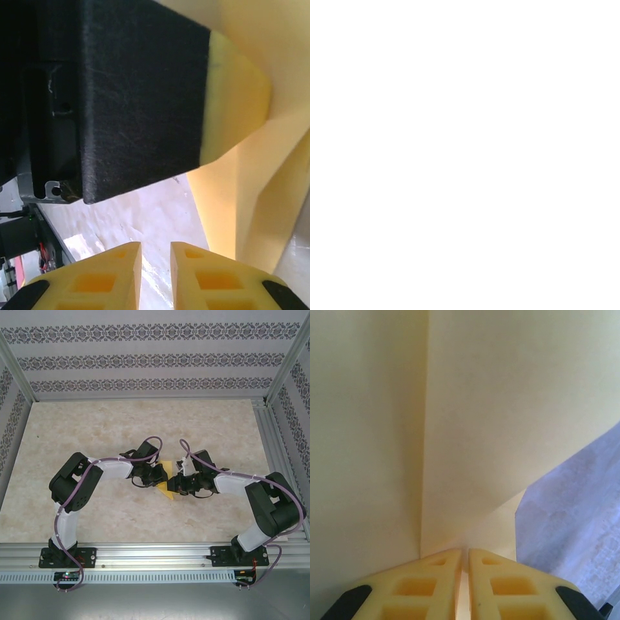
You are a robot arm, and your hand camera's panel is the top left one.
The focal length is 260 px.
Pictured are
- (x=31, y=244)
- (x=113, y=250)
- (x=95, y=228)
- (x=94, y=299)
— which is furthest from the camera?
(x=31, y=244)

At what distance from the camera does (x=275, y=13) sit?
89 millimetres

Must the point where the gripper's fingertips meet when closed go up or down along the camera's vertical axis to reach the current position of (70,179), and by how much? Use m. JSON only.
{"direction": "up", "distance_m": 0.029}

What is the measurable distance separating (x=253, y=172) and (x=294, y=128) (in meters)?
0.024

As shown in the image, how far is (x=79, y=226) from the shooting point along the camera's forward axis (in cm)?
29.4

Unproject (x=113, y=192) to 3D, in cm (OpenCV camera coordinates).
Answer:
(-1.0, 0.9, 6.3)

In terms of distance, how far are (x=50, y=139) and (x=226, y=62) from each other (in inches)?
2.04

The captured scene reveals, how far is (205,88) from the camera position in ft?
0.203

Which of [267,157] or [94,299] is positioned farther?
[267,157]

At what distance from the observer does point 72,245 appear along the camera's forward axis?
0.330 metres

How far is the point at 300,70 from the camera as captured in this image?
8.6 cm

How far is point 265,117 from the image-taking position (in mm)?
95

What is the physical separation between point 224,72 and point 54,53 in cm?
4.2

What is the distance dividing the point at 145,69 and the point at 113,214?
17.7cm

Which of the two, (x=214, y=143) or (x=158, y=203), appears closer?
(x=214, y=143)

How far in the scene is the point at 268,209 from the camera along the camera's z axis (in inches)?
4.07

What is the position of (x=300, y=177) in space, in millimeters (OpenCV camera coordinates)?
(53, 8, 92)

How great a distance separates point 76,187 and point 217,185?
0.071 metres

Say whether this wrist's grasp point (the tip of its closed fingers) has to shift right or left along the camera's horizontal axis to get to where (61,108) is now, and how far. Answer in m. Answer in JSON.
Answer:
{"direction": "left", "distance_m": 0.025}

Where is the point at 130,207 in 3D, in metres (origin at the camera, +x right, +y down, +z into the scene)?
(-0.019, 0.040, 0.192)

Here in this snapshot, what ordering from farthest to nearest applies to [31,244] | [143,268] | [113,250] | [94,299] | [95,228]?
[31,244] → [95,228] → [143,268] → [113,250] → [94,299]

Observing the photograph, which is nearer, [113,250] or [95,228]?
[113,250]

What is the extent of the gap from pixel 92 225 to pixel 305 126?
0.741 ft

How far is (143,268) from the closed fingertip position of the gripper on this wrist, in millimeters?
111

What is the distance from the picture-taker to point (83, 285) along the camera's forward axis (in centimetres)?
7.0

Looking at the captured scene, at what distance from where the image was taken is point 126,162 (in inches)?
2.40

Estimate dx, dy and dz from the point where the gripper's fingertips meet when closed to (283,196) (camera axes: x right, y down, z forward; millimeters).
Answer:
(49, -20, 5)
